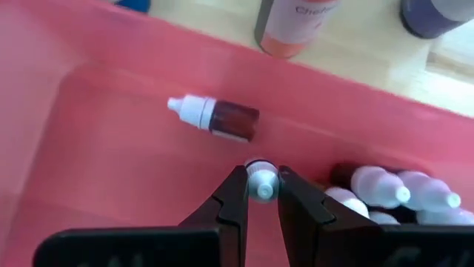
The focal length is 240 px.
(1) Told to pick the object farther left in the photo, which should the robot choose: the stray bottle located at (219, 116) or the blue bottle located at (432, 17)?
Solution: the stray bottle
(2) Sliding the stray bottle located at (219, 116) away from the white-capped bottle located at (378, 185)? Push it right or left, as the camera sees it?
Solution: left
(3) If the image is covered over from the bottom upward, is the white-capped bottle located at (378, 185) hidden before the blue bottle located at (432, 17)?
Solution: yes
